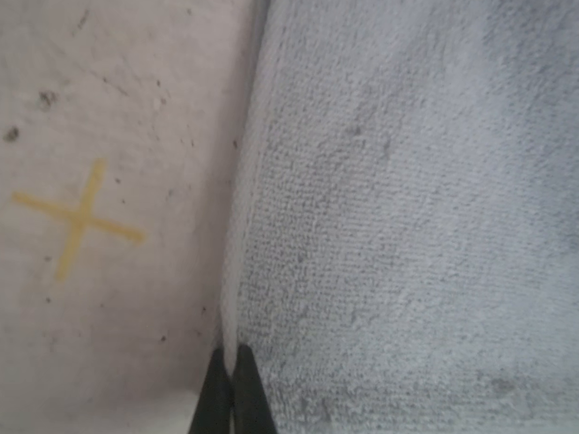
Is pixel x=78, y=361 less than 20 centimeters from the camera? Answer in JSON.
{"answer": true}
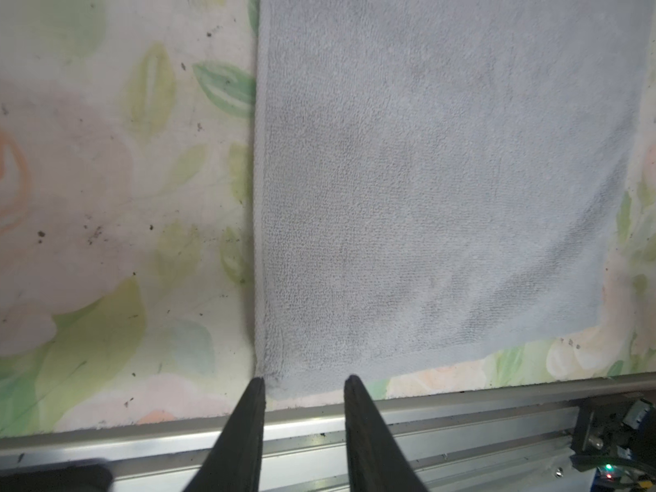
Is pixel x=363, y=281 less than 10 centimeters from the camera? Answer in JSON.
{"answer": false}
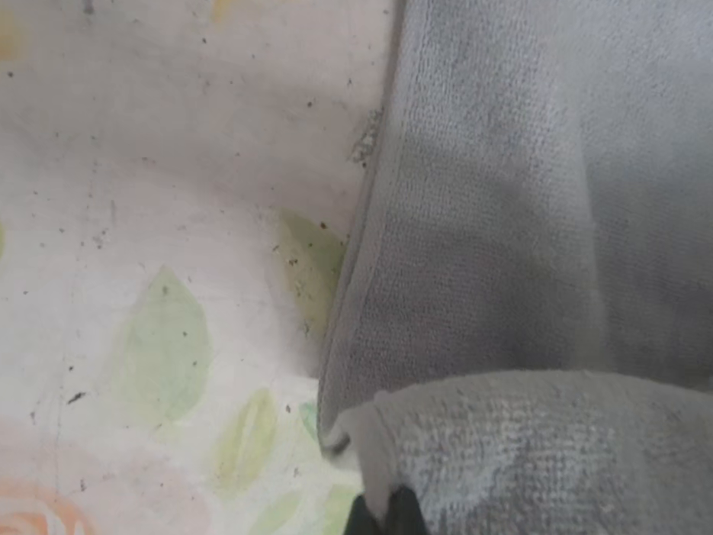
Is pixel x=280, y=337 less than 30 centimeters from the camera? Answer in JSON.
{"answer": true}
